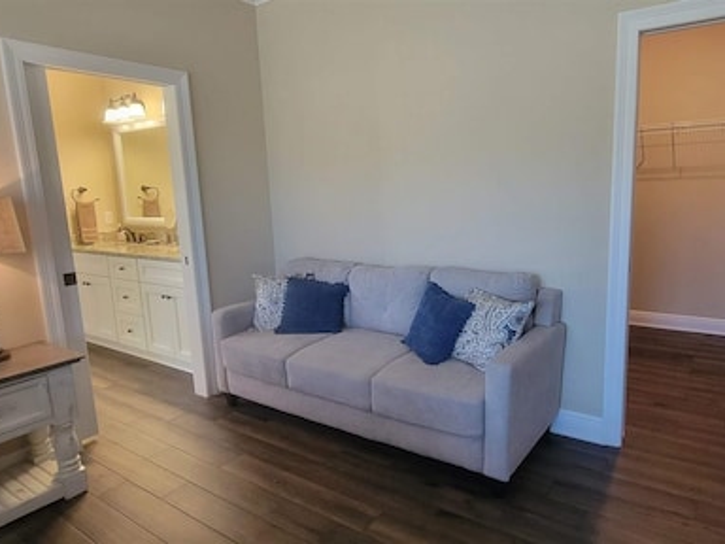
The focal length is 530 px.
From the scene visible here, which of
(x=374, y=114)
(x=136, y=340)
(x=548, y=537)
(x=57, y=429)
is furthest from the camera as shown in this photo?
(x=136, y=340)

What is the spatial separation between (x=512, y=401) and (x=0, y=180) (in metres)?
2.48

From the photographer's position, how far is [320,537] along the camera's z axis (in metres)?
2.05

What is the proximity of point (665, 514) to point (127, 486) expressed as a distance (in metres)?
2.31

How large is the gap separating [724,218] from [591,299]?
235 cm

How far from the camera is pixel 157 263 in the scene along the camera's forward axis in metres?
3.87

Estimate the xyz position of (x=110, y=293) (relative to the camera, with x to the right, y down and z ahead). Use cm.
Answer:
(-201, 17, 439)

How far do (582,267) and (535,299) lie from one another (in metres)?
0.27

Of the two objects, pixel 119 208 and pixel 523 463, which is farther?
pixel 119 208

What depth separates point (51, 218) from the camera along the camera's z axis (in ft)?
8.85

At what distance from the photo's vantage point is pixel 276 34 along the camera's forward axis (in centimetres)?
350

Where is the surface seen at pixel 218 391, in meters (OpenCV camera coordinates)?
(-0.93, 0.78, 3.51)

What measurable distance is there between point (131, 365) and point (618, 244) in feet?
11.6

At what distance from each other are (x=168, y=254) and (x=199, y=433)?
1427mm

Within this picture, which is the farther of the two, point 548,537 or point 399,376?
point 399,376

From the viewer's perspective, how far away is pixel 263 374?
2.93 metres

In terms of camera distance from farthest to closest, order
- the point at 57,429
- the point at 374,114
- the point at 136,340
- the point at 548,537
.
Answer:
1. the point at 136,340
2. the point at 374,114
3. the point at 57,429
4. the point at 548,537

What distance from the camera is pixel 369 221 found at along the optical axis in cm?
333

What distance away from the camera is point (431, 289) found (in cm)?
274

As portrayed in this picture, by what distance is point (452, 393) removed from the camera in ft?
7.24

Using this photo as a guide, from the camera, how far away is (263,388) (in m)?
2.98

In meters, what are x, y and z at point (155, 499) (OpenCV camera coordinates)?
(-0.89, 0.99, 2.36)

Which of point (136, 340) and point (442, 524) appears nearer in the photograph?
point (442, 524)
